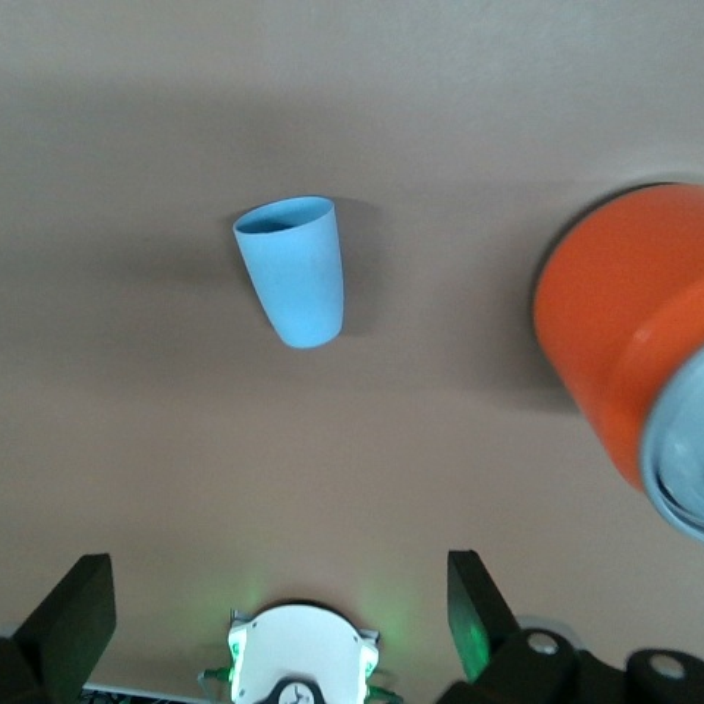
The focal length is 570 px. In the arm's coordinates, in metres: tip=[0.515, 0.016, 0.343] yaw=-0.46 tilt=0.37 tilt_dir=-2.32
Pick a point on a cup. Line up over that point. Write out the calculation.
Cup: at (288, 238)
Spot straight below the gripper: (346, 238)
Gap right in the picture: about -0.037 m
Gap up in the picture: about 0.018 m
Picture right, in the arm's axes = (cos(yaw), sin(yaw)) = (cos(-0.46), sin(-0.46)) = (0.896, -0.444)
Picture up, in the arm's axes = (-sin(yaw), cos(yaw)) = (0.444, 0.896)
Move = gap right * picture right + gap up * picture up = -0.037 * (0.896, -0.444) + 0.018 * (0.444, 0.896) = (-0.025, 0.033) m
New position = tip + move = (0.515, 0.016) + (-0.025, 0.033) = (0.490, 0.049) m
Distance to move = sqrt((-0.025)^2 + 0.033^2) = 0.041 m
Lined up already (within 0.02 m)? 0.041 >= 0.02, so no
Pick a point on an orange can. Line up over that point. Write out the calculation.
Orange can: at (659, 294)
Spot straight below the gripper: (346, 238)
Gap right in the picture: about 0.185 m
Gap up in the picture: about 0.014 m, after correcting for the viewing angle (in raw pixels, the point is below the landing spot)
Picture right, in the arm's axes = (cos(yaw), sin(yaw)) = (cos(-0.46), sin(-0.46)) = (0.896, -0.444)
Picture up, in the arm's axes = (-sin(yaw), cos(yaw)) = (0.444, 0.896)
Move = gap right * picture right + gap up * picture up = 0.185 * (0.896, -0.444) + 0.014 * (0.444, 0.896) = (0.172, -0.070) m
New position = tip + move = (0.515, 0.016) + (0.172, -0.070) = (0.687, -0.054) m
Distance to move = sqrt(0.172^2 + (-0.070)^2) = 0.186 m
Lined up already (within 0.02 m)? 0.186 >= 0.02, so no
